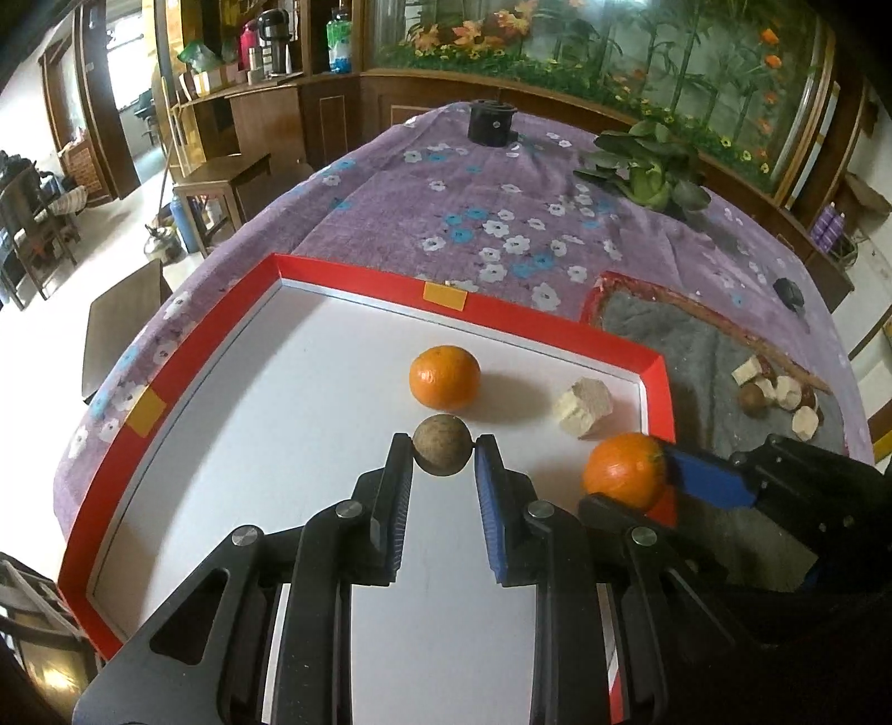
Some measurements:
In the robot's view, is the small round brown fruit located at column 442, row 444 wider than 3.6 centimetres? (Y/N) N
Which horizontal direction should the pale beige chunk be moved so that it is in the centre of the image, not off to one side? left
Which horizontal direction does the small round brown fruit located at column 442, row 444 take toward the pale beige chunk in this image, right or left? right
Going by the photo, to move the loose orange mandarin to where the pale beige chunk is, would you go right or left? right
